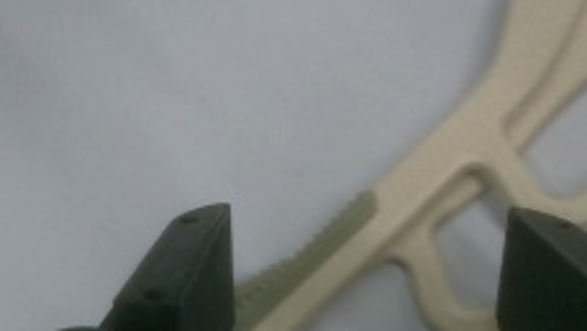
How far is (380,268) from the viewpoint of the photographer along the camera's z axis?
126 mm

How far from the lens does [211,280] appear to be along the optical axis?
8.4 centimetres

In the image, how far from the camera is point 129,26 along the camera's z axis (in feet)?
0.50

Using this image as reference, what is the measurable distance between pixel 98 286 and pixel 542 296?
102mm

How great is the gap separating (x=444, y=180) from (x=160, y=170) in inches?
2.73

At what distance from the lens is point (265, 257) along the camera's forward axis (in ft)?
0.43

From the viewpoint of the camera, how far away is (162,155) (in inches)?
5.58

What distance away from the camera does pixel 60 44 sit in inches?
6.04

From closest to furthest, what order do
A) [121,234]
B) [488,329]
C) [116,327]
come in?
[116,327] → [488,329] → [121,234]

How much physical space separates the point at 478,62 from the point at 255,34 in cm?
5.5

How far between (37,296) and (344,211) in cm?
8.0

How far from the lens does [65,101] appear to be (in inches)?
5.89

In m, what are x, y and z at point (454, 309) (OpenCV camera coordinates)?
(0.036, 0.032, 0.121)

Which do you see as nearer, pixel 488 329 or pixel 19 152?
pixel 488 329

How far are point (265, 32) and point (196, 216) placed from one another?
65 millimetres

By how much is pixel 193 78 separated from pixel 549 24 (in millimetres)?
87

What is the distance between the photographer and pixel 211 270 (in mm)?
84

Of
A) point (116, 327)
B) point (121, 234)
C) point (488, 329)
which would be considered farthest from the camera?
point (121, 234)

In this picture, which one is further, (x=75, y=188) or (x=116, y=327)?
(x=75, y=188)

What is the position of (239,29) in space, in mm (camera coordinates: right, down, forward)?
(-14, -34, 145)

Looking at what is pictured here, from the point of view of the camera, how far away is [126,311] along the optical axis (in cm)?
6.8

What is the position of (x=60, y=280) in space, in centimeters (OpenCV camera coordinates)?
(-5.8, 2.9, 13.9)

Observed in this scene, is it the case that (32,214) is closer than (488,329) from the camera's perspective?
No
